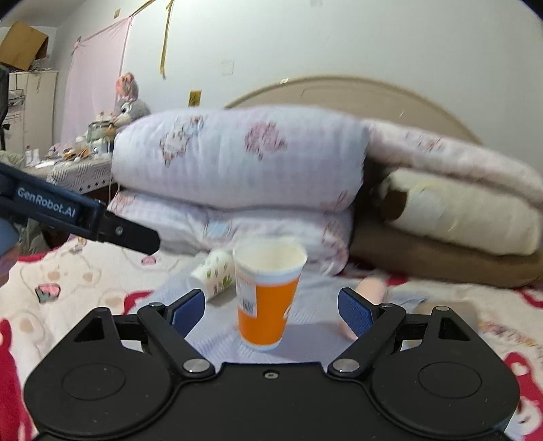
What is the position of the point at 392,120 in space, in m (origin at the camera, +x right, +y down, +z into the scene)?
(0.465, -0.437, 0.811)

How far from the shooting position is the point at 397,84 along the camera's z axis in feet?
2.638

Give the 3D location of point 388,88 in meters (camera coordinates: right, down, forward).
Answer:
(0.457, -0.569, 0.774)

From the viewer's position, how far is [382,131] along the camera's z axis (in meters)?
0.514

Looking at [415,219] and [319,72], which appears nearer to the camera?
[415,219]

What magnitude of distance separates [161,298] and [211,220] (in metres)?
0.224

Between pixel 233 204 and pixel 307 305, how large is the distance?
0.859ft

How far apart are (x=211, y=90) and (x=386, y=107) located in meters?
0.839

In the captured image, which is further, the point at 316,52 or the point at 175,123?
the point at 316,52

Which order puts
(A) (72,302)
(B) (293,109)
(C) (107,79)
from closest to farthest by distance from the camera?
1. (A) (72,302)
2. (B) (293,109)
3. (C) (107,79)

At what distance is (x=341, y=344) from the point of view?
0.329 meters

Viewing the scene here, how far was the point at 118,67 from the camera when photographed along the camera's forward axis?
124.6cm

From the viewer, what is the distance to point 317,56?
0.885m

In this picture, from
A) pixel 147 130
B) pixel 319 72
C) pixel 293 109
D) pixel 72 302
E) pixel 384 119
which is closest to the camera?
pixel 72 302

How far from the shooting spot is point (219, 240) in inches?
21.24

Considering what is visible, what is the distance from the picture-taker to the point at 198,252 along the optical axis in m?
0.582

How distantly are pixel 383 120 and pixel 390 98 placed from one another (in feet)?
0.322

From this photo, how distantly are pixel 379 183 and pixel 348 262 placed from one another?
0.216 m

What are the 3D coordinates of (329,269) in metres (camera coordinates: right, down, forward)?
(0.119, 0.067, 0.496)

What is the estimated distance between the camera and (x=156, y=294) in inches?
16.24

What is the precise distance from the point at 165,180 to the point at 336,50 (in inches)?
35.70

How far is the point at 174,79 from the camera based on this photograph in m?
1.157

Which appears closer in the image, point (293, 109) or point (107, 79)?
point (293, 109)
